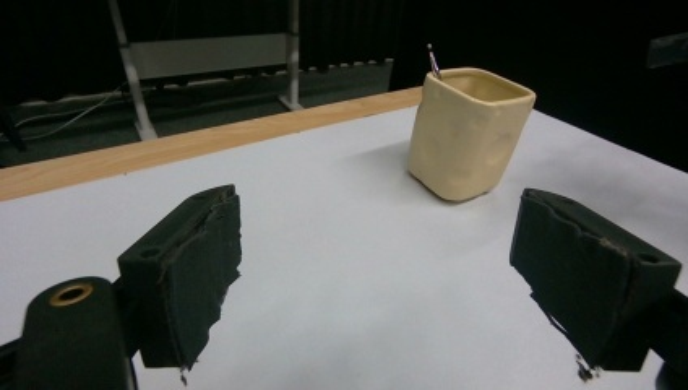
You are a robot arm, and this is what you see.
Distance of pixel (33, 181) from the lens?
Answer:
about 35.4 centimeters
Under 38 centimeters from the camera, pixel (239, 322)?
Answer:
yes
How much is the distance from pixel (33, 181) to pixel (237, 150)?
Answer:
about 20.3 centimeters
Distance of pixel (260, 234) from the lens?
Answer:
about 29.9 centimeters
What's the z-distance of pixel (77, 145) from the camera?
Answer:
about 147.7 centimeters
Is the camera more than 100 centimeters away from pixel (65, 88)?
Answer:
yes
